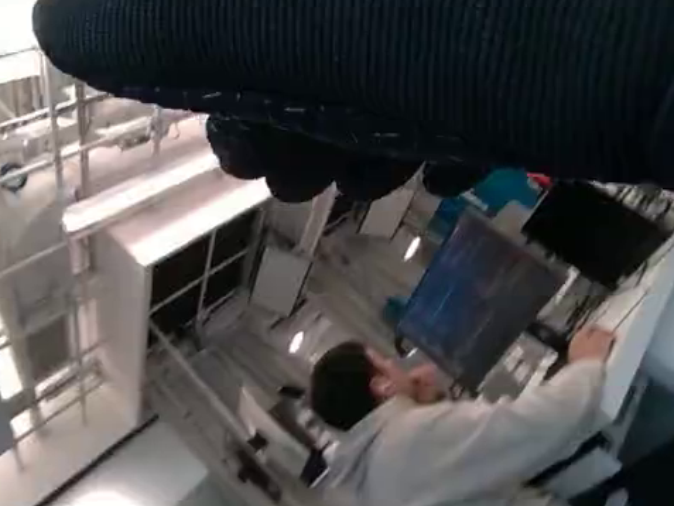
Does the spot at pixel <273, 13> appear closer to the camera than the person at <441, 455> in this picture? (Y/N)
Y

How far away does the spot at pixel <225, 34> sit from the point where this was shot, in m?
Around 0.066 meters.

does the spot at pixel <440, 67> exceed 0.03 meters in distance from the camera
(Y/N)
Y

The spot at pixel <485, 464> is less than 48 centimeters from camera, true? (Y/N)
N

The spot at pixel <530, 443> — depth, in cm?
Its depth is about 96.9 centimeters.

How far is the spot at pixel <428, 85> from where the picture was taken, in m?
Its depth is about 0.060 meters.

